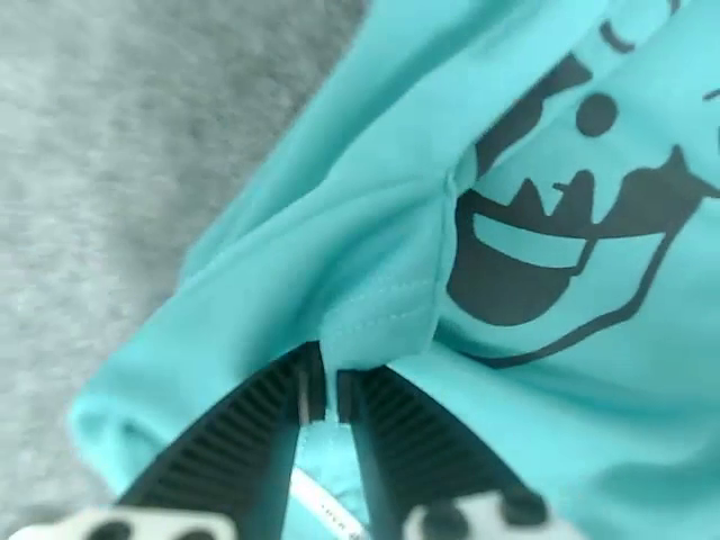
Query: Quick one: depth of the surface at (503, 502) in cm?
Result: 7.6 cm.
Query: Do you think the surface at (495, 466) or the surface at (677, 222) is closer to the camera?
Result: The surface at (495, 466).
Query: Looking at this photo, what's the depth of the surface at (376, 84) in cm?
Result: 12.5 cm.
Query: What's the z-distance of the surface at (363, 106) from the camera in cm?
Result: 12.7 cm.
